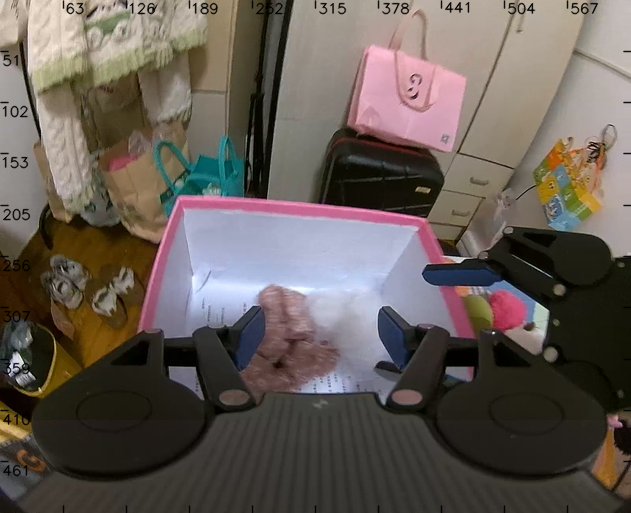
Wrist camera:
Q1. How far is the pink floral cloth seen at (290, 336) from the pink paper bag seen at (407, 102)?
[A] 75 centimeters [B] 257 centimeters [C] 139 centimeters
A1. [A] 75 centimeters

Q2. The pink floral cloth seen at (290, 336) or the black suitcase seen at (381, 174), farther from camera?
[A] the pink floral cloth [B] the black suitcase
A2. [B] the black suitcase

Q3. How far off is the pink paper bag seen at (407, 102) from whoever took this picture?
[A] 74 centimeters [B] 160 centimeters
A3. [A] 74 centimeters

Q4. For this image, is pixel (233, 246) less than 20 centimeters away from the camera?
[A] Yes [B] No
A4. [B] No

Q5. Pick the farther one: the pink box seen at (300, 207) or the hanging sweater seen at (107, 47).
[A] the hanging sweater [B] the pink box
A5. [A] the hanging sweater

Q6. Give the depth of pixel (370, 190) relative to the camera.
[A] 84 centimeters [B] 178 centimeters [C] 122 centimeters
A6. [A] 84 centimeters

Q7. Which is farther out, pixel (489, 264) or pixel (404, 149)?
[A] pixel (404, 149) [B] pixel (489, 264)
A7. [A] pixel (404, 149)

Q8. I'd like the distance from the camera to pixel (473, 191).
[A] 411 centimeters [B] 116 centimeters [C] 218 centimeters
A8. [B] 116 centimeters

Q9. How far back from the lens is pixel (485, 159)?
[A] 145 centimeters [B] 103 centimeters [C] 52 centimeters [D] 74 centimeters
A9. [B] 103 centimeters

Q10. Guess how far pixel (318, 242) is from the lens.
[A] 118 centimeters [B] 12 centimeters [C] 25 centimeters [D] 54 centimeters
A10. [C] 25 centimeters

